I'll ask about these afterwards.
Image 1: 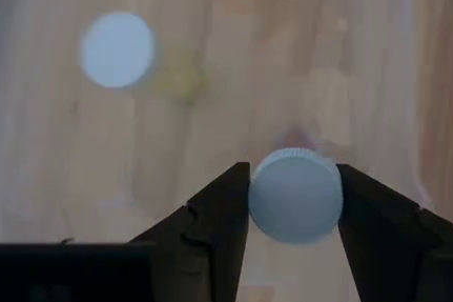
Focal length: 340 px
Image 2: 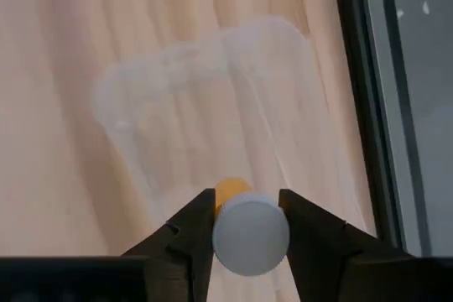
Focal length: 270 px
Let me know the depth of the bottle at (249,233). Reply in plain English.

Relative to the camera, the bottle at (249,233) sits at a depth of 9 cm.

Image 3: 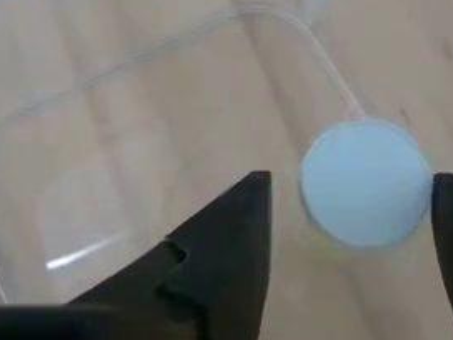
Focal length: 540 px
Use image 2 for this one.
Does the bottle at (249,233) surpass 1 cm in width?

yes

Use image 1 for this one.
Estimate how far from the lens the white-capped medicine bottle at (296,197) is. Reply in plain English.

The depth of the white-capped medicine bottle at (296,197) is 9 cm.

